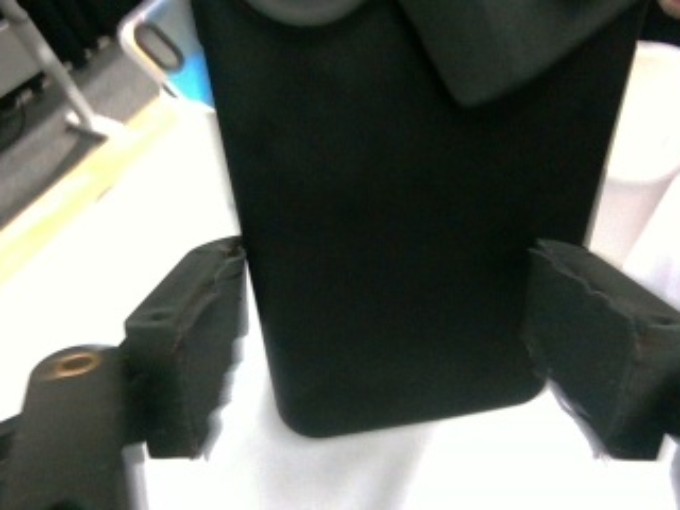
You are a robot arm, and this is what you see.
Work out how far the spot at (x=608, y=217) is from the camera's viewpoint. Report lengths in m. ~0.19 m.
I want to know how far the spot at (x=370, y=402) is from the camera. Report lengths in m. ~0.15 m.
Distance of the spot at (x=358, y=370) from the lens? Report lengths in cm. ~14 cm.
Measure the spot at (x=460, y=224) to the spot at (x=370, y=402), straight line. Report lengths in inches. ~3 in.
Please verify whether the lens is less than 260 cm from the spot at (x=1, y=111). Yes.
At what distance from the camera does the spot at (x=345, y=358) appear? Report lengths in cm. ~14 cm.
